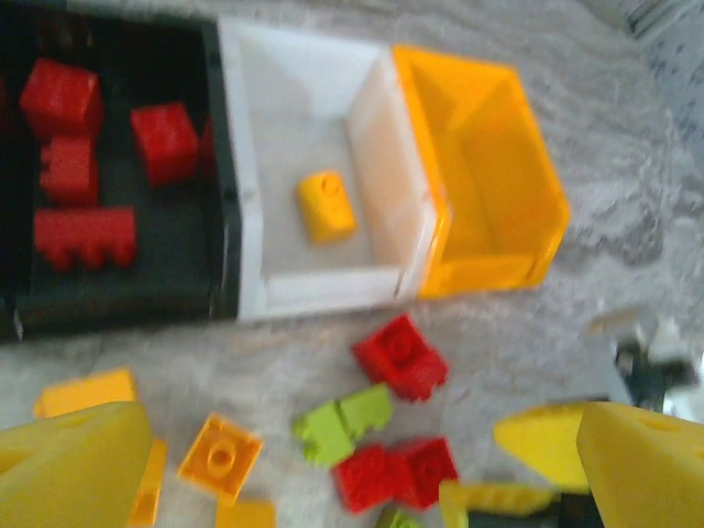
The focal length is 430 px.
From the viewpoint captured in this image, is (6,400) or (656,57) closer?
(6,400)

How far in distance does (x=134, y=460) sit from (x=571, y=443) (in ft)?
0.78

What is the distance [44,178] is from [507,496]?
286mm

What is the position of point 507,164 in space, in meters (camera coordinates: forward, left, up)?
(0.366, -0.128, 0.085)

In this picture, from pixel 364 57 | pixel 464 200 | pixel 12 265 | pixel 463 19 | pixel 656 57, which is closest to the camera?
pixel 12 265

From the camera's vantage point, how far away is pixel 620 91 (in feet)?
1.87

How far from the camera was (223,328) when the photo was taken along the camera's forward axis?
0.914 ft

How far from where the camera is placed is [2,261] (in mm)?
206

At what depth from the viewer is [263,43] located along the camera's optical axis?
10.91 inches

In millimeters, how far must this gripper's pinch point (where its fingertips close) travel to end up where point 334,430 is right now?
171

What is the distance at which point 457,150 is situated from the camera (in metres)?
0.41

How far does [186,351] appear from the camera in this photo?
0.27m

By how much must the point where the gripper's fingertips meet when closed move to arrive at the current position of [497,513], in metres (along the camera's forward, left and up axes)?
(0.084, -0.057, -0.068)

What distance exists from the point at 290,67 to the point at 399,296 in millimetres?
177

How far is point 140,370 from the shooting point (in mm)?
253

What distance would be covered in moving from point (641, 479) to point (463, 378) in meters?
0.27

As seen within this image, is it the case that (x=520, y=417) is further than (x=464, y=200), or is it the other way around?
(x=464, y=200)

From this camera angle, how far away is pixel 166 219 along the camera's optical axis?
0.29 m

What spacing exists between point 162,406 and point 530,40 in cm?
56.4

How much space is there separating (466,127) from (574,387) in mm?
253

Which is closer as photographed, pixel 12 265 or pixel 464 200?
pixel 12 265

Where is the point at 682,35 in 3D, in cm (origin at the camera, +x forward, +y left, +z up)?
(65.8, -50.1, 35.2)

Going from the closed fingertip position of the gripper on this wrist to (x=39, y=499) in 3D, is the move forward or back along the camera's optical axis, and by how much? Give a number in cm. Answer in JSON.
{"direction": "back", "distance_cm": 2.9}

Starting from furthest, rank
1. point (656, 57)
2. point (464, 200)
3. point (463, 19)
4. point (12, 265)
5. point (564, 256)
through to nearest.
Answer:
point (656, 57)
point (463, 19)
point (564, 256)
point (464, 200)
point (12, 265)

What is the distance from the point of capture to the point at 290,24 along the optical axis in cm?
39.1

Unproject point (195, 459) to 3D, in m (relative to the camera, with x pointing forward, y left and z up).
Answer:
(0.215, 0.081, -0.098)

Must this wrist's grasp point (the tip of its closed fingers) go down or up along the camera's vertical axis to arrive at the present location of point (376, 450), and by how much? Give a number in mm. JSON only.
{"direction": "down", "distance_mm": 80}
